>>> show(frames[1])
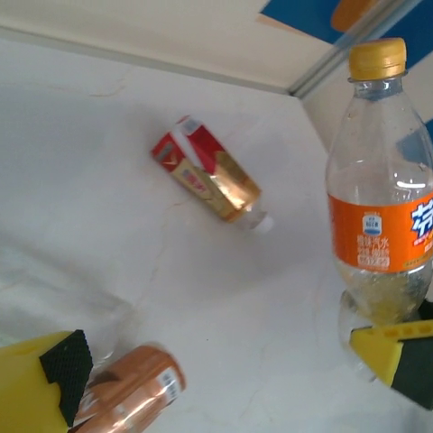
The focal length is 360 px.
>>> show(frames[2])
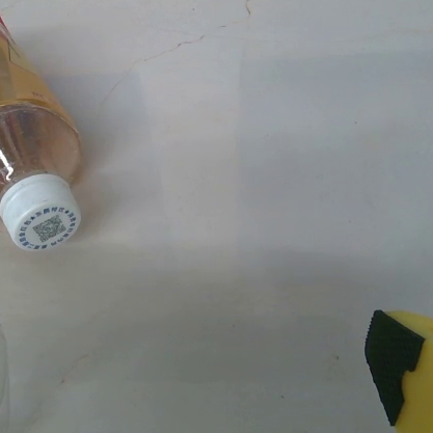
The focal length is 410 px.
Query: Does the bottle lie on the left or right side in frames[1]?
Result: right
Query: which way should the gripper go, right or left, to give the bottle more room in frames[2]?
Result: right
